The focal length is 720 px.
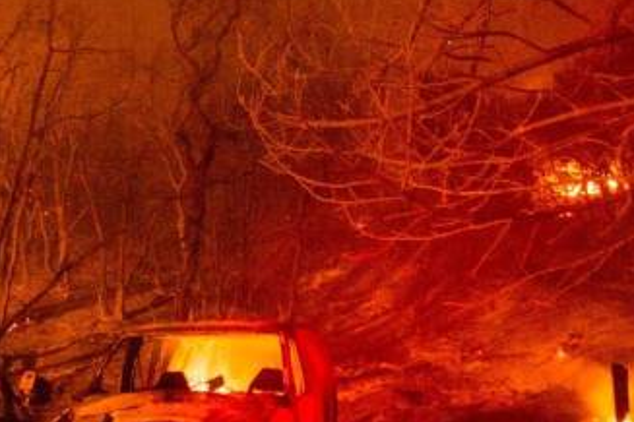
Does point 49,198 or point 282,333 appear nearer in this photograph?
point 282,333

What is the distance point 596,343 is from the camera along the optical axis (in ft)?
55.2

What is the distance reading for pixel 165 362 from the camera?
750 cm

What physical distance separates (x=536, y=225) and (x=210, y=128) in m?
14.6

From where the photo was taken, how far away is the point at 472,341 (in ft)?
63.2

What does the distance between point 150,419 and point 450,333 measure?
15.7 m

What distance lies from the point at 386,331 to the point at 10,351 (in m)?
12.4

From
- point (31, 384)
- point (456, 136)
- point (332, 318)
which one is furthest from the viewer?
point (332, 318)

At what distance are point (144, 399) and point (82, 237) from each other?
1627 inches

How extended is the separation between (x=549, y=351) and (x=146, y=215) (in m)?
20.9

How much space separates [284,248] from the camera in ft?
106

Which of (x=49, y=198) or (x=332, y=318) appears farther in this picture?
(x=49, y=198)

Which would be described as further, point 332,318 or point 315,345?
point 332,318

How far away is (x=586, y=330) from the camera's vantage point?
17753mm

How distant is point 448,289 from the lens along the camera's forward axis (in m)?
24.0

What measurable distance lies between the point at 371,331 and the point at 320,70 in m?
17.3

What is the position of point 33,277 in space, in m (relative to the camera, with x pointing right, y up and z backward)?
(-15.46, -3.62, -38.51)

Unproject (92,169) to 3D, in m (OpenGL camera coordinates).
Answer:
(-10.18, 1.89, -31.84)

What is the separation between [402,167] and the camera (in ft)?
18.5

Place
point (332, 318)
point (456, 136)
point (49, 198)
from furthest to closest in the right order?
point (49, 198)
point (332, 318)
point (456, 136)

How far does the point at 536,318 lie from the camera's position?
19474 millimetres

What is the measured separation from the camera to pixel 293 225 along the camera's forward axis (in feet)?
99.1

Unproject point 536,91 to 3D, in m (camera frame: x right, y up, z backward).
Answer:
(1.71, 0.95, -5.82)
